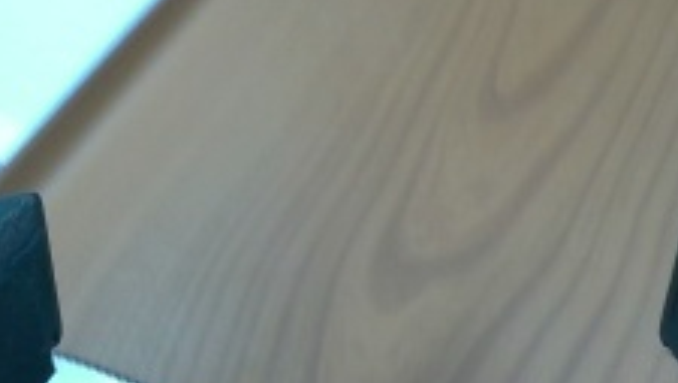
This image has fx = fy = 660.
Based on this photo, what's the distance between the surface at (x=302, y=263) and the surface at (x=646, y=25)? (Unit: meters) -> 0.162 m
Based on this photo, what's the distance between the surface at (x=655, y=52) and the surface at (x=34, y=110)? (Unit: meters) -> 0.222 m
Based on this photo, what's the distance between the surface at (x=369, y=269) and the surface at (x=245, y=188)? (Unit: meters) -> 0.047 m
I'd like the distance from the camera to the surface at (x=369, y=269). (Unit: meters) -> 0.189 m
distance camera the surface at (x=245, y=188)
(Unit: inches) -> 8.1 in
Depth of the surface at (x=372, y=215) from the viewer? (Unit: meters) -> 0.200 m
